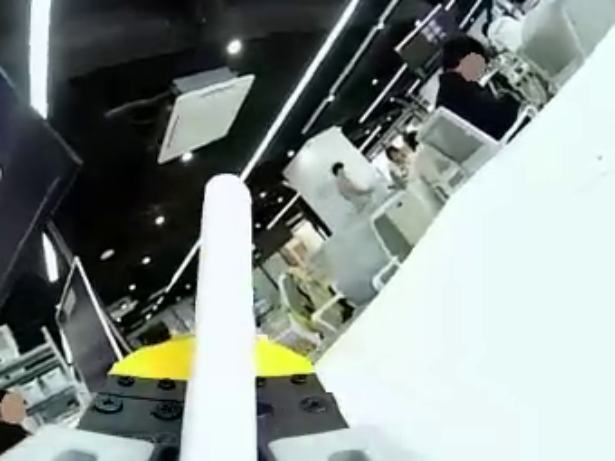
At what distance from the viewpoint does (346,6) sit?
380.9 centimetres

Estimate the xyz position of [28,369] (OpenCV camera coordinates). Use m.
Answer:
(-3.405, 2.020, 3.743)

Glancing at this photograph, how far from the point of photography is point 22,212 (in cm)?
61.5

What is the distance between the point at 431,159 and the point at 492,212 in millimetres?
2975

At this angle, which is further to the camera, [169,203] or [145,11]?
[169,203]

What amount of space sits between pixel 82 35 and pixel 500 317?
9.071ft

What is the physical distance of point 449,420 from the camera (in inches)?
8.80

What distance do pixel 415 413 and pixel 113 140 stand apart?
3536 millimetres

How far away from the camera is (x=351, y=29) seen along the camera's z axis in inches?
179.98

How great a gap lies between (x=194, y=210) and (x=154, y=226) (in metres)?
0.69

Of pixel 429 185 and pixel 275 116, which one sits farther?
pixel 275 116

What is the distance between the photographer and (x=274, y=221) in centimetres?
523.5

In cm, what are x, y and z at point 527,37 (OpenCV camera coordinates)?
(133.2, -97.9, 170.8)

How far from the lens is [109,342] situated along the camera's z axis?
58.5 cm

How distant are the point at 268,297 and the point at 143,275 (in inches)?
78.48

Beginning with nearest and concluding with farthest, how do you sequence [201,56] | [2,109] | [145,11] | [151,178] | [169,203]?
[2,109] < [145,11] < [201,56] < [151,178] < [169,203]

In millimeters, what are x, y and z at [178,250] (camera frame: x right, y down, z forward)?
(-1951, 333, 5588)

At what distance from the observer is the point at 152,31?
2438 millimetres

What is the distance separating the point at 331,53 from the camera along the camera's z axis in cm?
466.0

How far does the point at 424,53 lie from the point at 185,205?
386.4 cm

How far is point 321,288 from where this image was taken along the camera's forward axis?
258.3cm

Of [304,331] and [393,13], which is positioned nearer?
[304,331]

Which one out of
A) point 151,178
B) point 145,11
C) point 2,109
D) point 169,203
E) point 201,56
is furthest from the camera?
point 169,203
